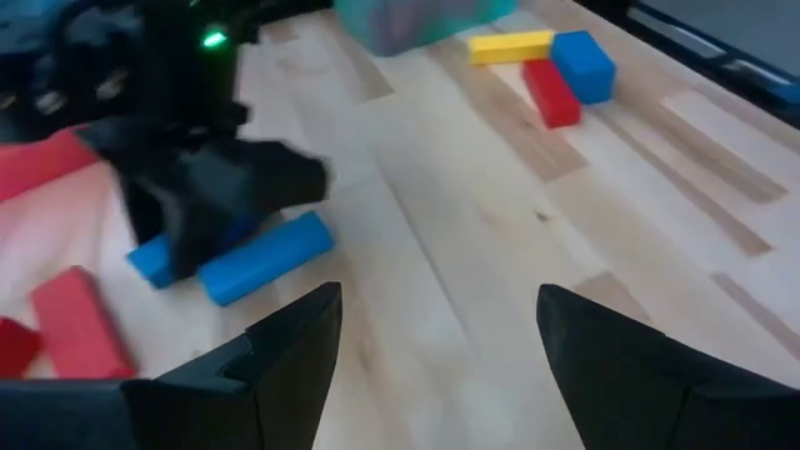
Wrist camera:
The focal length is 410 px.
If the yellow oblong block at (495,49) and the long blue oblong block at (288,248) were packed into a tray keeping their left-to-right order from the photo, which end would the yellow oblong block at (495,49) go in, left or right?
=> right
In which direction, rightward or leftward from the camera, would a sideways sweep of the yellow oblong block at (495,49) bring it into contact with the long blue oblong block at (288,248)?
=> leftward
